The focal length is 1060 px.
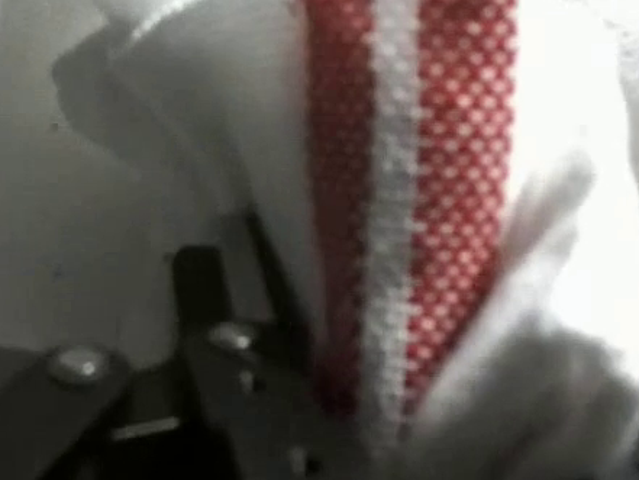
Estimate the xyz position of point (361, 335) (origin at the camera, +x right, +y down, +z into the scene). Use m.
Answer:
(0.004, 0.010, 0.114)

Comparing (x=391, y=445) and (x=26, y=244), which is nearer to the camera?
(x=391, y=445)

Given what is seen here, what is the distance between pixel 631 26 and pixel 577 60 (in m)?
0.024

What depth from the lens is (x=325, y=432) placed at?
4.13 inches

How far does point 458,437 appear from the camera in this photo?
113mm

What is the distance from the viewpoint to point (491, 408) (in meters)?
0.111

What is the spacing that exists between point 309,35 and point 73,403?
0.046 meters

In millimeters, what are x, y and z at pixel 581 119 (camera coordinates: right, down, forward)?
(26, -13, 115)

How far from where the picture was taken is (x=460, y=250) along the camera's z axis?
0.365 feet

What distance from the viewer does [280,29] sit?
116mm

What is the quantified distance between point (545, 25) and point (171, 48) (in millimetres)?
42

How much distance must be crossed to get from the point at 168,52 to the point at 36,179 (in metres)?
0.065

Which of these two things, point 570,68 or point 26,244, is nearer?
point 570,68

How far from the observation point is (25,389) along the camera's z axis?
0.112 m

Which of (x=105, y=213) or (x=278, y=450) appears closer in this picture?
(x=278, y=450)

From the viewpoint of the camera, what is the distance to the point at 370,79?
109mm

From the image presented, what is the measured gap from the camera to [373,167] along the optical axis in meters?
0.111

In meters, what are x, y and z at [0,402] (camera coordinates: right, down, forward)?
(-0.033, 0.017, 0.109)

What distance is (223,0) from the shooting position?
11.9 centimetres
